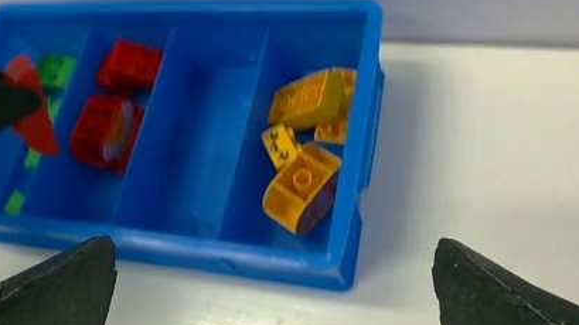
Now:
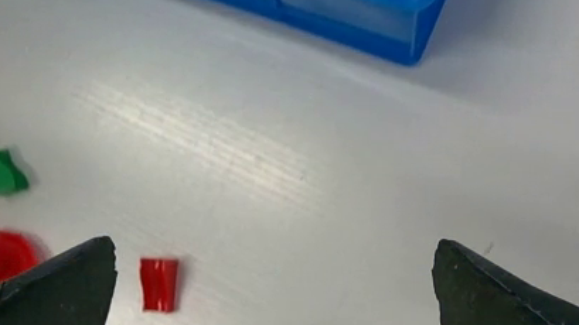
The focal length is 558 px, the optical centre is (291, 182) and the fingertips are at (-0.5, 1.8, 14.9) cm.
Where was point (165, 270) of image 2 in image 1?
out of view
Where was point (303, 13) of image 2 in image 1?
[254, 269]
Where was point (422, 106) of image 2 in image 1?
[366, 321]
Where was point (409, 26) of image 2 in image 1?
[334, 271]
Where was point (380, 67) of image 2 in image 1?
[324, 296]
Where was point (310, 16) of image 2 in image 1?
[260, 271]
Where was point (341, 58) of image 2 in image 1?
[293, 296]
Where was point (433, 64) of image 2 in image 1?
[366, 284]
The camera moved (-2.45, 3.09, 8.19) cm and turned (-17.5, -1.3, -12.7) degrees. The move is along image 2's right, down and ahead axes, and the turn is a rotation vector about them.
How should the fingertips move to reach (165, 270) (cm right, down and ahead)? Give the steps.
Same point in image 1: out of view, so can't triangulate
Depth ~ 32.3 cm
Right of the camera = (x - centre x) * depth / focal length = (165 - 291) * 32.3 / 558 = -7.3 cm
Down from the camera = (y - centre y) * depth / focal length = (270 - 182) * 32.3 / 558 = 5.1 cm
Offset = (right, down, depth) - fingertips = (-7.3, 5.1, 32.3) - (-0.5, 1.8, 14.9) = (-6.8, 3.3, 17.4) cm
If I closed now, would that point be between the fingertips? no
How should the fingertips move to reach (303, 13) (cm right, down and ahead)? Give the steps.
Same point in image 1: (254, 269)
Lens distortion: small
With the camera's turn undone = (254, 269) rotated by (17.5, 1.3, 12.7) degrees = (267, 90)
Shift in y = 90 - 13 = 77 px
Pixels from centre = 90 - 182 = -92 px
Depth = (focal length * move down - pixels from centre * move ahead) / shift = (558 * 3.09 - (-92) * 8.19) / 77 = (1724.22 - (-753.48)) / 77 = 2477.7 / 77 = 32.2 cm
Right of the camera = (x - centre x) * depth / focal length = (303 - 291) * 32.2 / 558 = 0.7 cm
Down from the camera = (y - centre y) * depth / focal length = (13 - 182) * 32.2 / 558 = -9.8 cm
Offset = (right, down, depth) - fingertips = (0.7, -9.8, 32.2) - (-0.5, 1.8, 14.9) = (1.2, -11.6, 17.3) cm
If I closed now, would that point be between the fingertips? no
